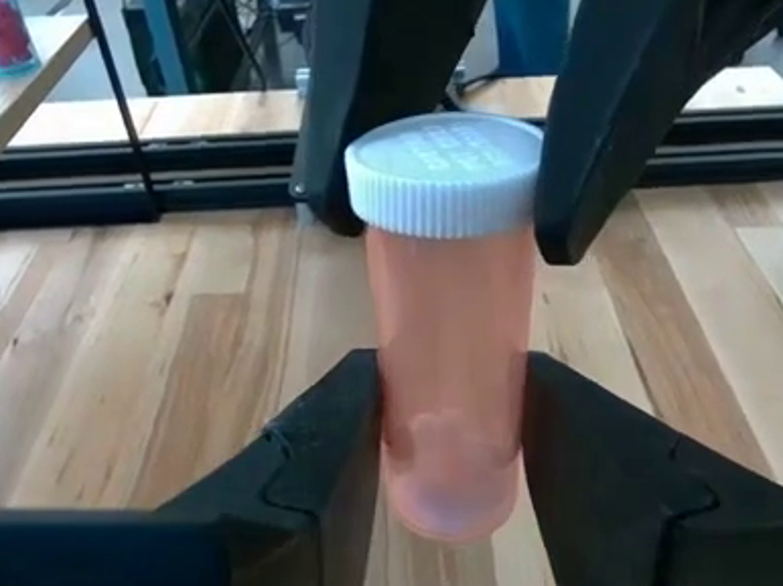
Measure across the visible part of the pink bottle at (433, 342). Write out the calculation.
Physical size ≈ 6.3 cm
Edges: (424, 533), (445, 114)
Size in pixels = √((445 − 424)² + (533 − 114)²) = 420 px
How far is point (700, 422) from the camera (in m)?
0.312
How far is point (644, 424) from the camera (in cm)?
7.8
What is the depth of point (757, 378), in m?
0.330
